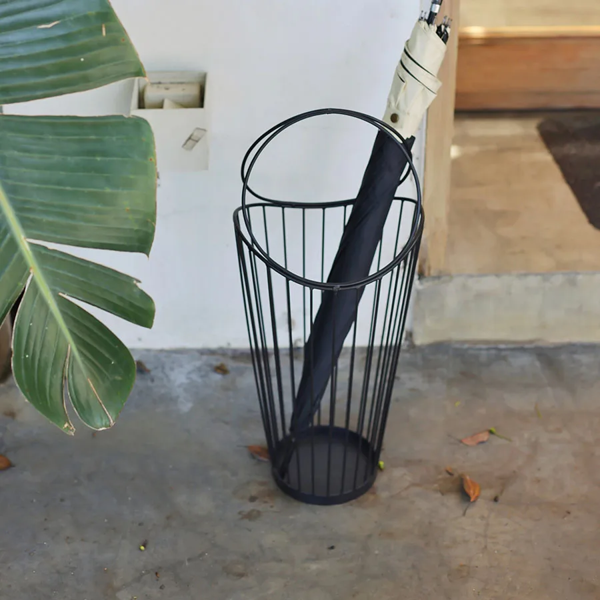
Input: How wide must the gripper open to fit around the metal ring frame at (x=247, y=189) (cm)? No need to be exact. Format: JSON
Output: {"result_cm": 25}
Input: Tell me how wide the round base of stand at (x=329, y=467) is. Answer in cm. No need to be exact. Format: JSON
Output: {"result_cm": 16}
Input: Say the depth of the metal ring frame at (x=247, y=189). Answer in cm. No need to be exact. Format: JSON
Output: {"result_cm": 145}
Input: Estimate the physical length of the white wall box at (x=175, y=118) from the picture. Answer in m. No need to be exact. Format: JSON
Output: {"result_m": 0.16}
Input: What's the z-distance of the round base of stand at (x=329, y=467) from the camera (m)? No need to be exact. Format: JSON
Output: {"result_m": 1.57}
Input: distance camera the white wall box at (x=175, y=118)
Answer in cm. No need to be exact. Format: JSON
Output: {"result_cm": 159}
